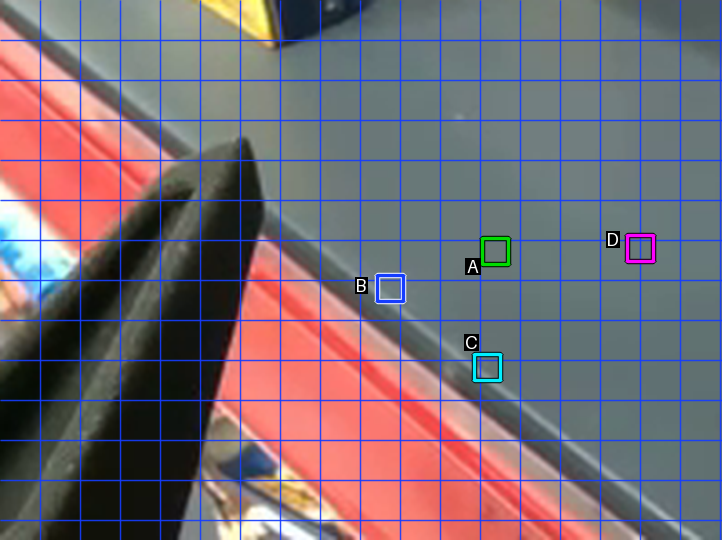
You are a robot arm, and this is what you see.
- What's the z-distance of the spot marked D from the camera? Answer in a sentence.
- From the viewpoint of this photo, the spot marked D is 28.0 cm away.
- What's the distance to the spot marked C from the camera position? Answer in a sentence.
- The camera is separated from the spot marked C by 26.5 cm.
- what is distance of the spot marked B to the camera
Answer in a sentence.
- Relative to the camera, the spot marked B sits at a depth of 28.7 cm.
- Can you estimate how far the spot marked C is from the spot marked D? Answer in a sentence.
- The actual distance between the spot marked D and the spot marked C is close to 4.9 cm.
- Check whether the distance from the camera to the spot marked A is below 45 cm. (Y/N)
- Y.
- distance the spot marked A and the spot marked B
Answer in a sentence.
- The actual distance between the spot marked A and the spot marked B is close to 2.6 cm.
